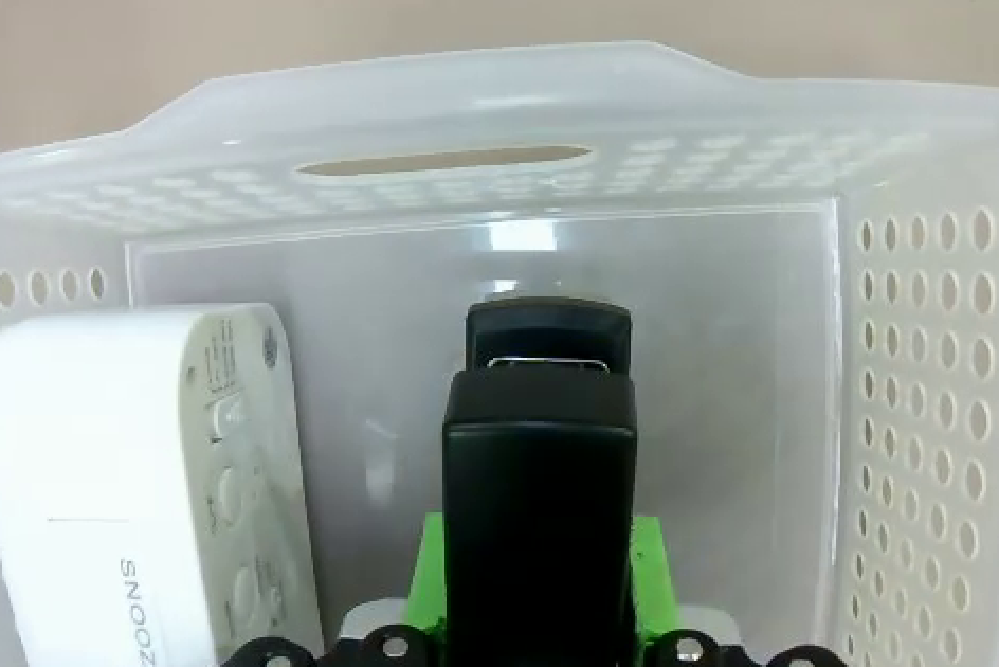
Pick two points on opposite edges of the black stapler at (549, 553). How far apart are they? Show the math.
True size ≈ 2.7 cm
Edges: (445, 553), (629, 553)
Size in the image = 629 - 445 = 184 px
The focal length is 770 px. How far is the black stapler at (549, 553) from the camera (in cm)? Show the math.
Distance from the camera = focal length · true size / size in the image = 770 · 2.7 / 184 = 11.3 cm
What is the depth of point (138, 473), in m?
0.130
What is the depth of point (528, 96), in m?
0.118
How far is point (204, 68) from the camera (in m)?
0.196
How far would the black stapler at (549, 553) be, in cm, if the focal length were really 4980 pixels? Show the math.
Distance from the camera = focal length · true size / size in the image = 4980 · 2.7 / 184 = 73.1 cm
